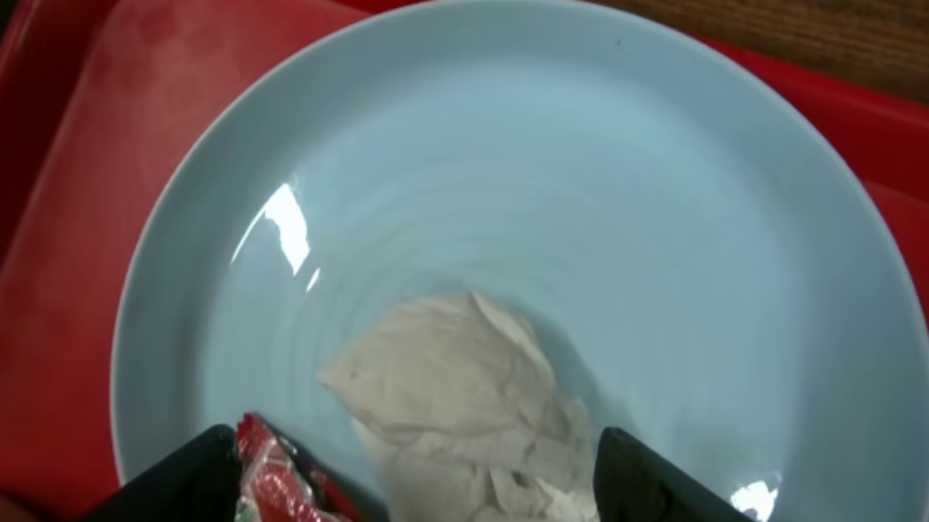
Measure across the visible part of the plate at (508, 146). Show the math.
Actual span ≈ 17.3 cm
Opposite edges: (149, 219), (916, 299)
Span in pixels = √((916 - 149)² + (299 - 219)²) = 771 px
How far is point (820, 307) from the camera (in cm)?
11.8
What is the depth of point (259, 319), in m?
0.15
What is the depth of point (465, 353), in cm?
12.9
